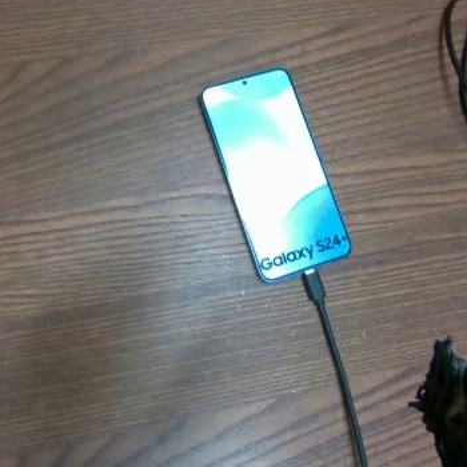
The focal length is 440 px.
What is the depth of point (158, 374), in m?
0.310
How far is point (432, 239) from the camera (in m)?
0.344
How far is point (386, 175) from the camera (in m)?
0.348
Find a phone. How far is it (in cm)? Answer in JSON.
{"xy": [280, 188], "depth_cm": 33.0}
